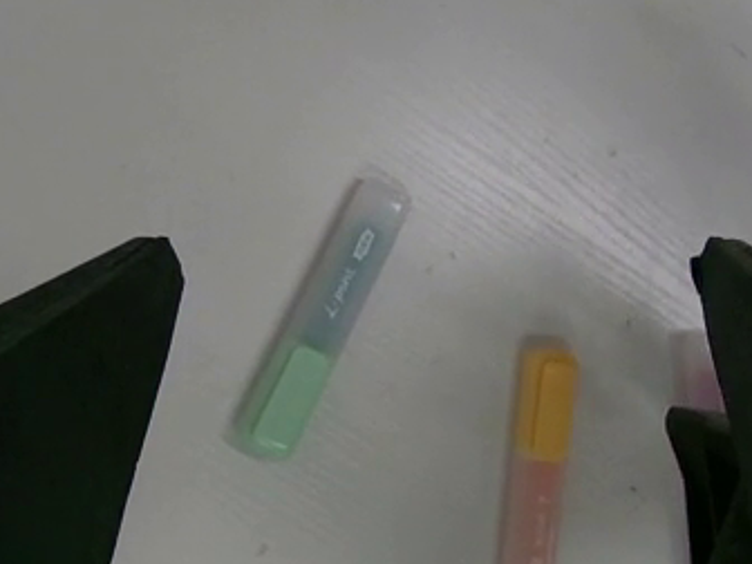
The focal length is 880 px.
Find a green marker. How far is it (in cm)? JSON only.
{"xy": [269, 426], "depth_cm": 33.8}
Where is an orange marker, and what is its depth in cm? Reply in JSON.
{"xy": [547, 361], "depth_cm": 37.5}
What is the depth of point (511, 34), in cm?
39.8
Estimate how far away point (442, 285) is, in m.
0.38
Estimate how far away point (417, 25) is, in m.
0.39
